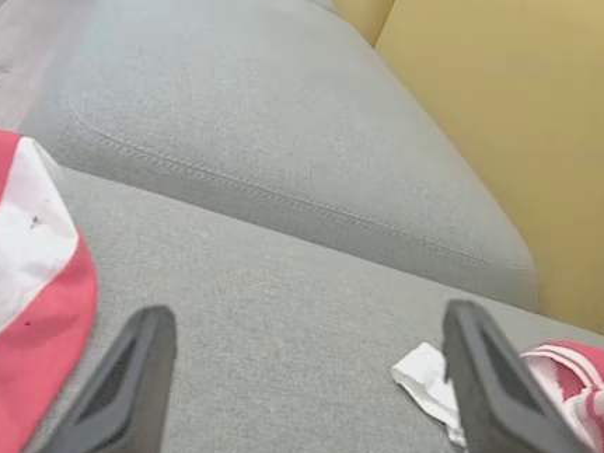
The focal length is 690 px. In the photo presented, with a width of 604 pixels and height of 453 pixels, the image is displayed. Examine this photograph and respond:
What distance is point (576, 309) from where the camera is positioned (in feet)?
2.52

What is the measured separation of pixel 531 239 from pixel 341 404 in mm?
617

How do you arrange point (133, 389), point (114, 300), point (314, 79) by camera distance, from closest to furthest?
point (133, 389), point (114, 300), point (314, 79)

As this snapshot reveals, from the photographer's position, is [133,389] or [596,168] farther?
[596,168]

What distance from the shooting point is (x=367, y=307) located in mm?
419

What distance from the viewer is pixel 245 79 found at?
31.13 inches

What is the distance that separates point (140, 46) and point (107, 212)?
0.42 m

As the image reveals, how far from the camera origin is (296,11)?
1.33 metres

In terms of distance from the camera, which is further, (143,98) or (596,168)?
(596,168)

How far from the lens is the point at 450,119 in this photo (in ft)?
3.88

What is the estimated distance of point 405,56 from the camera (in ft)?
4.78

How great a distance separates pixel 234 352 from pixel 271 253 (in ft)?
0.43

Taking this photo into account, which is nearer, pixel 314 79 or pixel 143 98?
pixel 143 98

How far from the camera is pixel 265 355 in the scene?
0.33m

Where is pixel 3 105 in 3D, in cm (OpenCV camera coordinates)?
(-57.5, -23.2, 133.2)

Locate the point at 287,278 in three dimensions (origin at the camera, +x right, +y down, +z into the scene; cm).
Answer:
(-0.8, 3.2, 41.5)

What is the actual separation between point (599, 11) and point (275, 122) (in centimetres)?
48.8

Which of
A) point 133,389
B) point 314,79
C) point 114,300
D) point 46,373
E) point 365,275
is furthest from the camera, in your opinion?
point 314,79

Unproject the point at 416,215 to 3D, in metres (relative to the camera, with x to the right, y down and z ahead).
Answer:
(0.119, -0.011, 0.706)

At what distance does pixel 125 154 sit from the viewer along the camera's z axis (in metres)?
0.60

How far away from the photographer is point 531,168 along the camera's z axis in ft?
3.01

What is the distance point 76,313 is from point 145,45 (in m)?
0.56

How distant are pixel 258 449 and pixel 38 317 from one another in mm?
103
